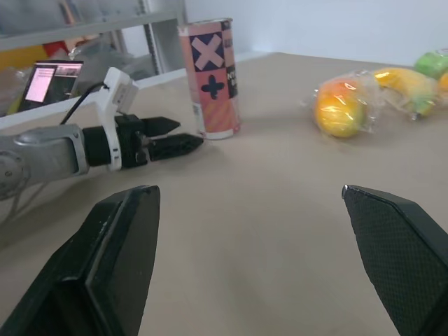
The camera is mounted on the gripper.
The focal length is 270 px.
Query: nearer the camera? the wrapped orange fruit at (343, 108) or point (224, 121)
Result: wrapped orange fruit at (343, 108)
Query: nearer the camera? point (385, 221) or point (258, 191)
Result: point (385, 221)
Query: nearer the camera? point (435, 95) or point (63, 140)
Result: point (63, 140)
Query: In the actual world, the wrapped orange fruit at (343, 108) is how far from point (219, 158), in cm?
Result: 15.5
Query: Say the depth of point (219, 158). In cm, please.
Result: 32.6
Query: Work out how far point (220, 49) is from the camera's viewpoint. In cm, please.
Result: 32.7
